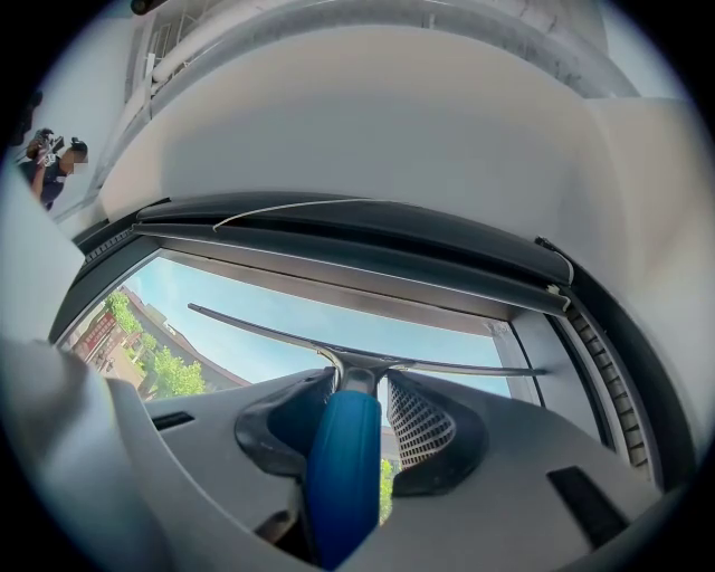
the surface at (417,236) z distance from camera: 13.6cm.
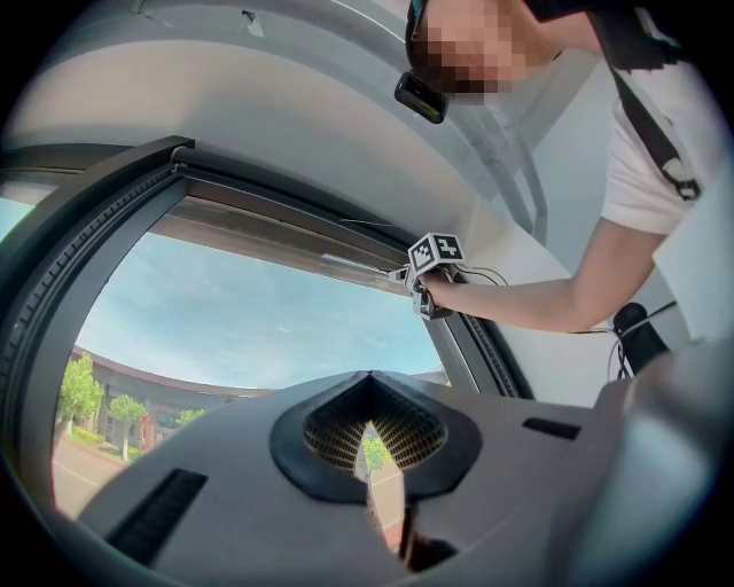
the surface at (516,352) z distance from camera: 38.0cm.
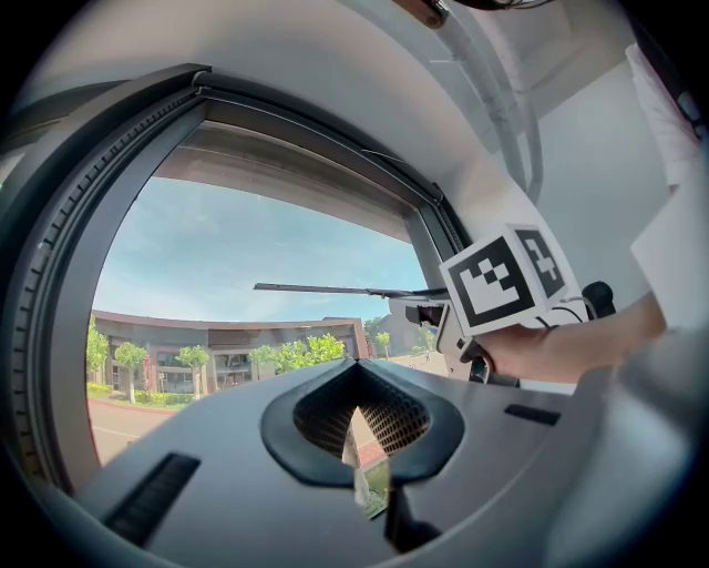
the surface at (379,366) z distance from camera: 9.4cm.
